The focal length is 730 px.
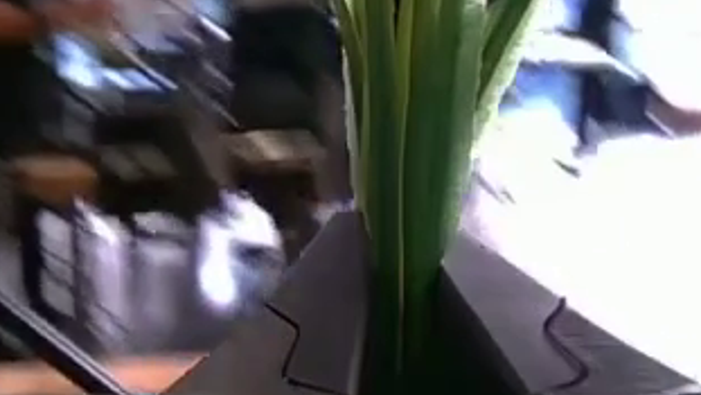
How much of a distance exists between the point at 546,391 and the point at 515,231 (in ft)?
12.855

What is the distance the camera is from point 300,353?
6.7cm

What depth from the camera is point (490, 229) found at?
3.915m

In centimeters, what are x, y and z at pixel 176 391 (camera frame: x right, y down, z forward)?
(-1.4, 1.6, 6.2)

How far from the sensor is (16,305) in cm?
70.8

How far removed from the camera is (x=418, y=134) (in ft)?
0.321

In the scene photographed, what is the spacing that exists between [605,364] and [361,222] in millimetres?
41

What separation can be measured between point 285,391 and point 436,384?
34mm

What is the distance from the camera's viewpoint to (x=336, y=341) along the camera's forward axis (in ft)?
0.225

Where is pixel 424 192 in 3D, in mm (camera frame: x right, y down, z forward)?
(10, -1, 99)

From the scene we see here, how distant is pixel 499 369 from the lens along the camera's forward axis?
0.068 metres

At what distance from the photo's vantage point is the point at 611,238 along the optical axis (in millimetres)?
3853

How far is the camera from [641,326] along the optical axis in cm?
297.4

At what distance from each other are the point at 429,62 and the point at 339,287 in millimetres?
34

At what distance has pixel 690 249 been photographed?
371.6cm

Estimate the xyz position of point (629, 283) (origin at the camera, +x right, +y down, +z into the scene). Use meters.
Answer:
(1.238, 0.372, 3.334)
